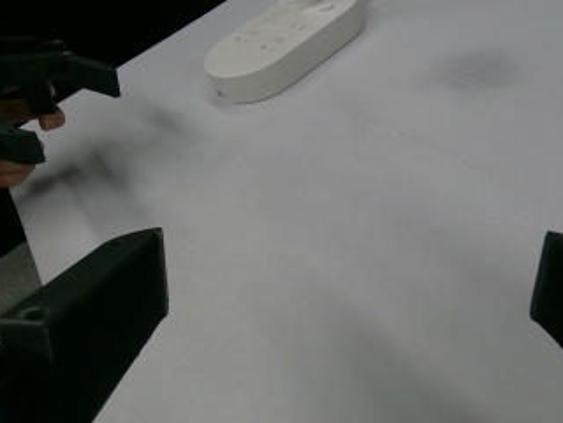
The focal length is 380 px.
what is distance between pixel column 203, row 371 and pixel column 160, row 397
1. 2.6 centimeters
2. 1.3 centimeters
1.
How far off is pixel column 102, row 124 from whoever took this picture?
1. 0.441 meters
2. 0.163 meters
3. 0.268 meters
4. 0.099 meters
1.
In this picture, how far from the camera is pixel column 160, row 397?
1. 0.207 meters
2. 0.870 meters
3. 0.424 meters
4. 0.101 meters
1.
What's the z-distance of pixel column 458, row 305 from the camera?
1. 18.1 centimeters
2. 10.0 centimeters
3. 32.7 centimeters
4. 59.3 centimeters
1.
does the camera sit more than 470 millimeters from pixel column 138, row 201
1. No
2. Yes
1.
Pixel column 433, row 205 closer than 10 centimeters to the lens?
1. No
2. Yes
1.
